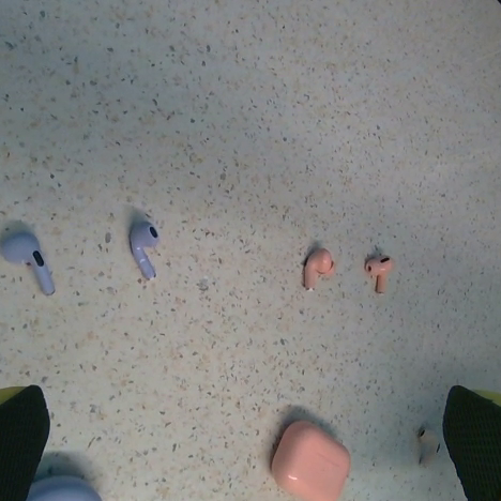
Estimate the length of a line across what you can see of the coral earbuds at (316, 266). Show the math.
Physical size ≈ 2.6 cm
Opposite edges: (303, 277), (331, 254)
Size in the image = sqrt((331 - 303)^2 + (277 - 254)^2) = 36 px
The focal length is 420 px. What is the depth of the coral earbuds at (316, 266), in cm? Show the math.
Depth = focal length * physical size / size in the image = 420 * 2.6 / 36 = 30.3 cm
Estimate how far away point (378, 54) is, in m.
0.370
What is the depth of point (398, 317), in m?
0.360
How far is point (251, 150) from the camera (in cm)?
28.4
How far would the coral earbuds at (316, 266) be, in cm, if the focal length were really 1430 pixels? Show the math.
Depth = focal length * physical size / size in the image = 1430 * 2.6 / 36 = 103.3 cm
